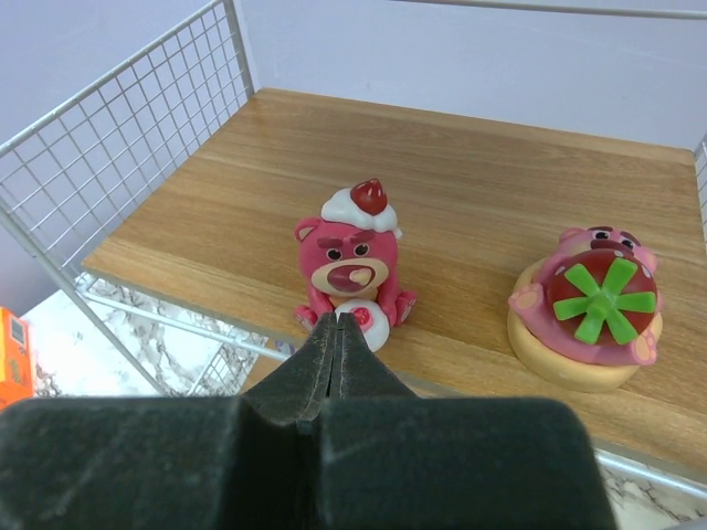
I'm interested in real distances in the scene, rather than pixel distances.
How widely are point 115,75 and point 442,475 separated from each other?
0.249 meters

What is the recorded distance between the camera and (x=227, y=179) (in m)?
0.260

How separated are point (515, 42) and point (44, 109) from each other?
0.497 m

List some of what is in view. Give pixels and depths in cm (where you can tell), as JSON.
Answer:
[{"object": "wire wall", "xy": [123, 166]}, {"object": "yellow ring", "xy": [566, 373]}, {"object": "red-pink bear", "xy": [351, 260], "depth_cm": 15.1}]

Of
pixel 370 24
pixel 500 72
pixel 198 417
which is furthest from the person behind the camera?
pixel 370 24

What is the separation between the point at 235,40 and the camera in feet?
0.971

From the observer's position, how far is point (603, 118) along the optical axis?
40.7 centimetres

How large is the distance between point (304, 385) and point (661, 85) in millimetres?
425

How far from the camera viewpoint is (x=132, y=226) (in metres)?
0.240

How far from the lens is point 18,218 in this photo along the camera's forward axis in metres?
0.190

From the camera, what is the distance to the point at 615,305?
0.126m

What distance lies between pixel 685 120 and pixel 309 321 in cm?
38.4

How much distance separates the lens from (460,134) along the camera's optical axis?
27.1 cm

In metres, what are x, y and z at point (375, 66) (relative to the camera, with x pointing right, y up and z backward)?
(0.023, 0.250, -0.539)

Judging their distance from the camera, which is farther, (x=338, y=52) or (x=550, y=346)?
(x=338, y=52)

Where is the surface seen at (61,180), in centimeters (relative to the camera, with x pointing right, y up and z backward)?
(-35.1, 10.3, -51.0)

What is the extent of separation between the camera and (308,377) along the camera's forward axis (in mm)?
90

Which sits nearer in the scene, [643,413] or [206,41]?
[643,413]
